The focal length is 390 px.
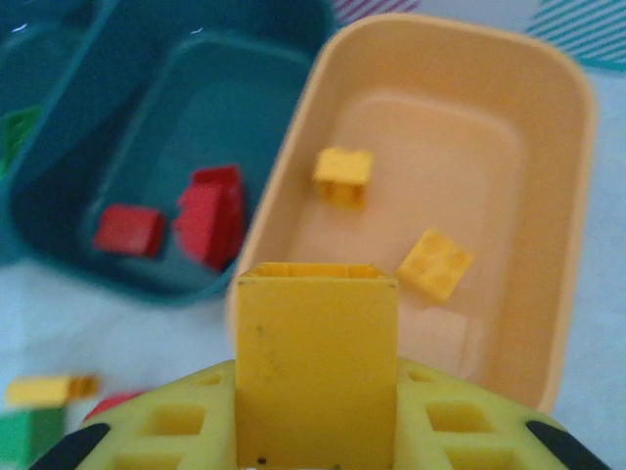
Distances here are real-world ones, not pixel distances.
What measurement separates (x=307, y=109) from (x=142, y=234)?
145mm

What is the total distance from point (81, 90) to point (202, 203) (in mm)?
130

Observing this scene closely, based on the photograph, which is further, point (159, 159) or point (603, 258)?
point (159, 159)

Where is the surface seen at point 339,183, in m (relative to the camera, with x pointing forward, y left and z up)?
(0.240, -0.020, 0.033)

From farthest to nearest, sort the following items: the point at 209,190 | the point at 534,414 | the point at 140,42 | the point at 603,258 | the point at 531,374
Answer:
the point at 140,42 → the point at 603,258 → the point at 209,190 → the point at 531,374 → the point at 534,414

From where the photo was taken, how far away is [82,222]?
0.947ft

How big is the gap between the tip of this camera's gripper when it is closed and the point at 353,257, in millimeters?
179

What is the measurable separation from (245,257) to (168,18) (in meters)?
0.222

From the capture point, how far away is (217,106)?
1.029 ft

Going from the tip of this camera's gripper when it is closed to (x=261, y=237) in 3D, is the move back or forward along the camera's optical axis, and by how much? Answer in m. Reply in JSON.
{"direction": "forward", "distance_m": 0.118}

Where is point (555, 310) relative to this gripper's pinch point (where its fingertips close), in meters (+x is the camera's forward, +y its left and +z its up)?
(0.096, -0.121, -0.002)

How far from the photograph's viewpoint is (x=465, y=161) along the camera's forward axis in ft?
0.922

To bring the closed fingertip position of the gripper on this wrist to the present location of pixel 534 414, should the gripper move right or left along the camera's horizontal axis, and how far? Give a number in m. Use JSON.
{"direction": "right", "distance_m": 0.037}

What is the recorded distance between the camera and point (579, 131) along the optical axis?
21.4cm

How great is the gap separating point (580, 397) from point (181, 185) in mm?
302

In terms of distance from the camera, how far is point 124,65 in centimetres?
29.3

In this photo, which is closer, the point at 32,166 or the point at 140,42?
the point at 32,166

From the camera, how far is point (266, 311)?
0.229 ft

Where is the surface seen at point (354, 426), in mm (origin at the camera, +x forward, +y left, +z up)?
(71, -9, -35)

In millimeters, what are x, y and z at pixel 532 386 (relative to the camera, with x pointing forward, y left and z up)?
(184, -109, -73)

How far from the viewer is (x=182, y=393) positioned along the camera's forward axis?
7.3 cm

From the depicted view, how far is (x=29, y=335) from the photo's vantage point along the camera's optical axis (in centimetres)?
27.4

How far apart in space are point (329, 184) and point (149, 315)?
0.511ft

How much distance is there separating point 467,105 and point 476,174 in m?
0.055

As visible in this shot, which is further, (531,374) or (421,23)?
(421,23)

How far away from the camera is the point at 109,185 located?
11.81 inches

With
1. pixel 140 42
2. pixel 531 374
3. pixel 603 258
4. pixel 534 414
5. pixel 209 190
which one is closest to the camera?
pixel 534 414
